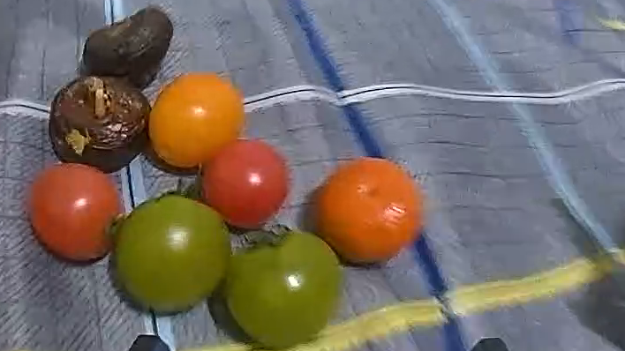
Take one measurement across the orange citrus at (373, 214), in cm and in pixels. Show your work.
Real size: about 3.8 cm
Edge pixels: (331, 172), (408, 248)
Apparent size = sqrt((408 - 331)^2 + (248 - 172)^2) = 108 px
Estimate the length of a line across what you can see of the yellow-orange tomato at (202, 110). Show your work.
Real size: about 3.7 cm
Edge pixels: (154, 148), (232, 87)
Apparent size = sqrt((232 - 154)^2 + (148 - 87)^2) = 99 px
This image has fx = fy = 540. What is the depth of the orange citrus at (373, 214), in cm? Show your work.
Distance from the camera = focal length * real size / apparent size = 540 * 3.8 / 108 = 19.0 cm
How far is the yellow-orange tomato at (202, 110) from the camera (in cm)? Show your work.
Distance from the camera = focal length * real size / apparent size = 540 * 3.7 / 99 = 20.2 cm
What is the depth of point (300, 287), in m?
0.159
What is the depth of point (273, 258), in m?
0.160
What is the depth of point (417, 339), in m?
0.186
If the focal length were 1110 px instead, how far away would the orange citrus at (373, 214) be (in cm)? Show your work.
Distance from the camera = focal length * real size / apparent size = 1110 * 3.8 / 108 = 39.1 cm
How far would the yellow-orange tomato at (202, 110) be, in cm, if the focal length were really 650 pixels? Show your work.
Distance from the camera = focal length * real size / apparent size = 650 * 3.7 / 99 = 24.3 cm
